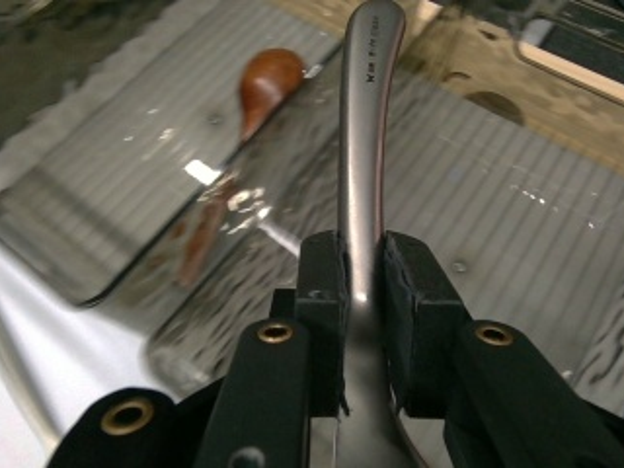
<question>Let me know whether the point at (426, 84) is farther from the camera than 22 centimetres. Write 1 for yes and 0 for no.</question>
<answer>1</answer>
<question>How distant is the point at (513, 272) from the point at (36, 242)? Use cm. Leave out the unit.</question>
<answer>27.3</answer>
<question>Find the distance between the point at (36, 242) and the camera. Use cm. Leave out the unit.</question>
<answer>24.9</answer>
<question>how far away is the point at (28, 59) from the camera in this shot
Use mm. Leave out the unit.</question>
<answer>257</answer>
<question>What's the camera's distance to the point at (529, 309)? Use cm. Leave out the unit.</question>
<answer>22.1</answer>
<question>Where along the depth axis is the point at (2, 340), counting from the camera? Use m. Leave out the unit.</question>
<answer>0.223</answer>
